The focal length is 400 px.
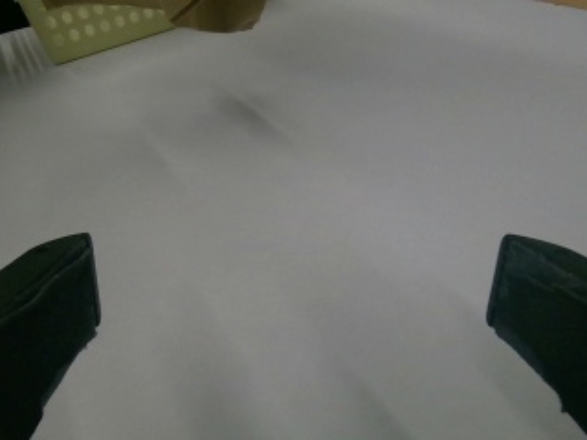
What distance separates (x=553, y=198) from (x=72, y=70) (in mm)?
382

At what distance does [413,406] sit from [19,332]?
0.377 ft

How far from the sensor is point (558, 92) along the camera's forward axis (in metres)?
0.26

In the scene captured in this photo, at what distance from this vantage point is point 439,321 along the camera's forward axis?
15.0 centimetres

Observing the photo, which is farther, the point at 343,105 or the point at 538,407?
the point at 343,105

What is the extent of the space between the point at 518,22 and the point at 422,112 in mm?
166

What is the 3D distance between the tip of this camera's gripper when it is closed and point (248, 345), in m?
0.05

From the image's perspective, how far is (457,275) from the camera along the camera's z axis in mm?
164

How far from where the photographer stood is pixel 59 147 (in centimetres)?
25.5

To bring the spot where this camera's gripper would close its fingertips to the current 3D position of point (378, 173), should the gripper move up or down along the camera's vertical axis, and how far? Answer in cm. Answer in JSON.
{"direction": "up", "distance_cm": 3.1}

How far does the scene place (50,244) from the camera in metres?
0.08

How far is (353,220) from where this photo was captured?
0.19m

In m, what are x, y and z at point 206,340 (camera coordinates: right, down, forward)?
(-0.033, 0.045, 0.149)

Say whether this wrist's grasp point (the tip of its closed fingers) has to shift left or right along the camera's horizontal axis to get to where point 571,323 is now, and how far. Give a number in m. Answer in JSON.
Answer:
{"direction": "right", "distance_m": 0.048}

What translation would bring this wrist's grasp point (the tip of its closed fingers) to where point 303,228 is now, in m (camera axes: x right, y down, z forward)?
(0.006, -0.003, 0.075)

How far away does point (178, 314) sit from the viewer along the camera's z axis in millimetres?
158

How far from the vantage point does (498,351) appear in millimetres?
141

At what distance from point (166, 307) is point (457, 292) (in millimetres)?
115

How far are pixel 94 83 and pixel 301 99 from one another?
0.612ft

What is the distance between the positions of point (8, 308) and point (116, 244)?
138mm

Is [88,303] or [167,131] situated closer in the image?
[88,303]

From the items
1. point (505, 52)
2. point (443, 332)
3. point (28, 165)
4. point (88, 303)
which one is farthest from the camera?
point (505, 52)

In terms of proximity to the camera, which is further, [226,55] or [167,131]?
[226,55]

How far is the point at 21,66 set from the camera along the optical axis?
1.211ft

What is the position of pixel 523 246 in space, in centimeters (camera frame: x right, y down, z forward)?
(4.4, 0.5, 8.0)

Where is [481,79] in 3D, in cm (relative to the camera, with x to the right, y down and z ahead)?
(12.5, -9.4, 27.8)

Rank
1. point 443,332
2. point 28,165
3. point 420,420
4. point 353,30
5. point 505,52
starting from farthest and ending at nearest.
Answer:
point 353,30
point 505,52
point 28,165
point 443,332
point 420,420
